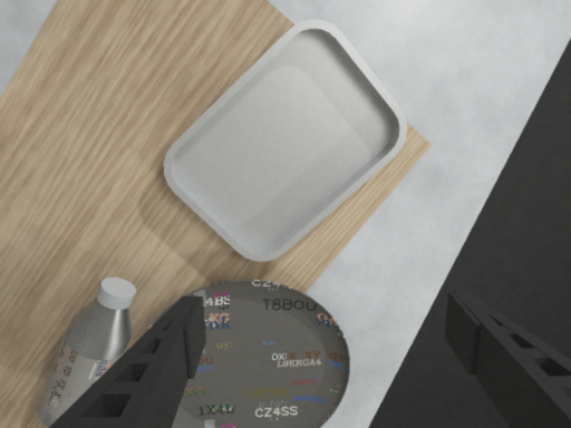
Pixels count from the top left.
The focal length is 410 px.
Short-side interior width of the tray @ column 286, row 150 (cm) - 12.2 cm
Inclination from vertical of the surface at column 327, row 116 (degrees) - 90°
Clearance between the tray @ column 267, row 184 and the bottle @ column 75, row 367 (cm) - 9.1 cm
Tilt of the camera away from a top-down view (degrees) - 19°
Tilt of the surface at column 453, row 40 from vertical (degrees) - 90°
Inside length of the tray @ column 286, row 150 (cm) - 17.3 cm
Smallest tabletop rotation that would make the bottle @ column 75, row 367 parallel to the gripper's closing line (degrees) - 63°
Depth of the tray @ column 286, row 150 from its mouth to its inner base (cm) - 1.8 cm
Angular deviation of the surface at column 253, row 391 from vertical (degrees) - 90°
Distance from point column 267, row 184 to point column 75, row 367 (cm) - 22.9 cm
